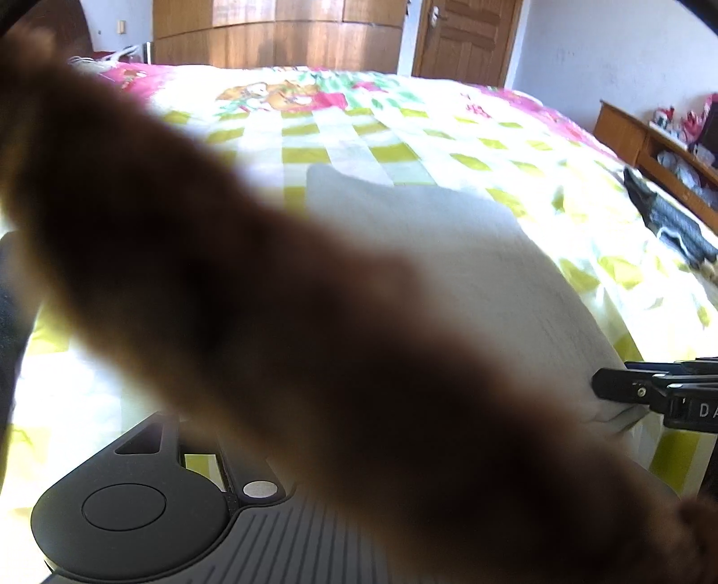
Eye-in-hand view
[request] how much further back is the point at (407, 35) compared to the point at (562, 223)
(Unit: cm) Round it. Don't use digits.
[reply] one hundred sixty-six centimetres
[request] how much further back is the point at (414, 76) compared to the point at (160, 454)
(Unit: cm) Round it. Don't use digits.
[reply] two hundred nineteen centimetres
[request] how much further back is the point at (256, 67) compared to the point at (482, 185)
(Unit: cm) Round it. Don't use digits.
[reply] one hundred thirty-two centimetres
[request] What distance is the point at (391, 160) from the camera at in cm? Round it. Don't use digits.
[reply] thirty-six centimetres
[request] Based on this photo, what's the distance between the point at (256, 67) and the point at (407, 35) in cm? Round it. Don't use digits.
[reply] one hundred twenty-five centimetres
[request] Calculate the distance from the point at (160, 454) to the point at (482, 185). (Unit: cm) Round it. Don't use digits.
[reply] thirty-eight centimetres
